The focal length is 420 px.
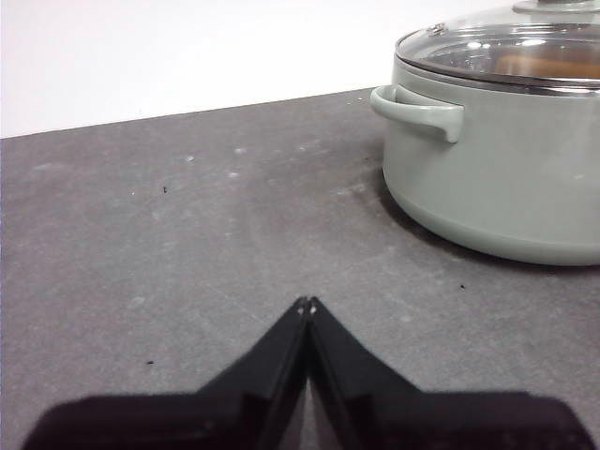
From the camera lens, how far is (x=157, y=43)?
65.6cm

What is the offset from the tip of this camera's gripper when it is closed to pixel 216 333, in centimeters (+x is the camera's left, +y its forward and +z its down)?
(6.1, 15.4, 4.6)

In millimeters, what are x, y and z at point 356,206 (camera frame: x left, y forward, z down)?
(-49, 415, -19)

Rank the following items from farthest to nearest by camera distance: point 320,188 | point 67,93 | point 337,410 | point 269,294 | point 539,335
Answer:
point 67,93 > point 320,188 > point 269,294 > point 539,335 > point 337,410

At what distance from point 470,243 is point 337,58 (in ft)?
1.705

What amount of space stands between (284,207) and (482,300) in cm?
20.4

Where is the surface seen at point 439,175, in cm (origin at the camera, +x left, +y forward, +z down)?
(-9.5, 30.7, -3.6)

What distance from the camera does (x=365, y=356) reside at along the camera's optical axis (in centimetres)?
9.2

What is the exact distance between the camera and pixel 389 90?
322mm

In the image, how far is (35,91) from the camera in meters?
0.645

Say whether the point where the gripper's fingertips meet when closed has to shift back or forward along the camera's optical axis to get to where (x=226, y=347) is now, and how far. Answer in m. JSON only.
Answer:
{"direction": "forward", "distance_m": 0.143}

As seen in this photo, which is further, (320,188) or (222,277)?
(320,188)

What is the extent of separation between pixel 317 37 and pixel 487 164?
520 mm

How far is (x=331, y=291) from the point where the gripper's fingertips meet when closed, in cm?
18.4

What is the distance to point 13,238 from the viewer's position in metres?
0.407

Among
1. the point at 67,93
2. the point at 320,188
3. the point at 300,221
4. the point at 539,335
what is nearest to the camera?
the point at 539,335

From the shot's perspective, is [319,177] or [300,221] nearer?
[300,221]

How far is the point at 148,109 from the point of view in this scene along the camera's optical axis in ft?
2.290

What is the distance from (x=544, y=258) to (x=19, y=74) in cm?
72.0

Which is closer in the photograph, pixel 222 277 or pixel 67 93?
pixel 222 277

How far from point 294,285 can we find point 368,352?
0.231m

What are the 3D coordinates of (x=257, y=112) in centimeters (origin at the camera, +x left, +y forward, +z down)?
(8.0, 68.7, -18.2)

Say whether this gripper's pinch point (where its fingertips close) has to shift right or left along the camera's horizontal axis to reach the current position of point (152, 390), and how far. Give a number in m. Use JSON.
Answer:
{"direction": "left", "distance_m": 0.091}

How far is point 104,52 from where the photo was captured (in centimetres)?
64.4

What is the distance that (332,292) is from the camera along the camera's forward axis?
1.028 ft

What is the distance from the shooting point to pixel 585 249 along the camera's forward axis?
0.936ft

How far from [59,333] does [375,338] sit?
0.710 ft
